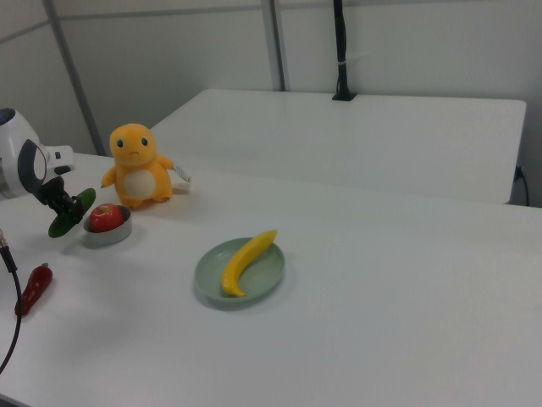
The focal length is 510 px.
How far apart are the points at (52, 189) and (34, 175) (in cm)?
16.3
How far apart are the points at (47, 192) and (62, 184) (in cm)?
4.1
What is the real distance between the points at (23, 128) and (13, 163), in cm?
9.0
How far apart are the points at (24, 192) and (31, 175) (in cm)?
3.8
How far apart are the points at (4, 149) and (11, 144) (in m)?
0.016
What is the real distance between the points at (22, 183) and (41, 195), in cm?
18.2
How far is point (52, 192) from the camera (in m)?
1.176
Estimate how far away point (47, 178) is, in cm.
113.6
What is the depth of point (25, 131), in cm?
104.5
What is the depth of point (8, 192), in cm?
100.1
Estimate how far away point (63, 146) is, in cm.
116.7
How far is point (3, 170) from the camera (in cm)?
98.4
